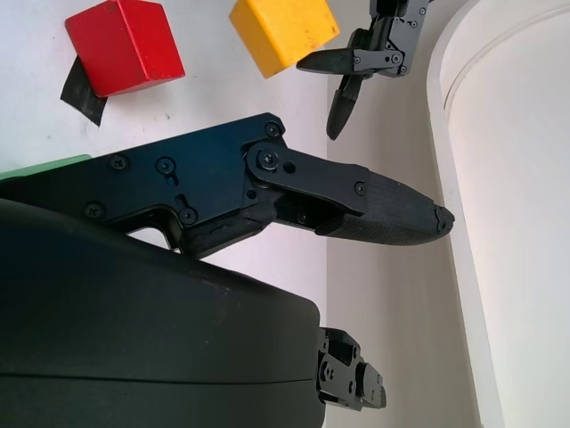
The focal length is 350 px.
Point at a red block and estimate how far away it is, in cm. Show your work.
Pixel: (121, 37)
Edge pixels: (81, 60), (169, 30)
Span in pixels = sqrt((169 - 81)^2 + (60 - 30)^2) = 93 px
Actual span ≈ 6.2 cm
Depth = focal length * actual span / span in pixels = 350 * 6.2 / 93 = 23.3 cm
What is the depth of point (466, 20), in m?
0.844
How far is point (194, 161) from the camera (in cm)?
8.1
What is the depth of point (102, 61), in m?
0.228
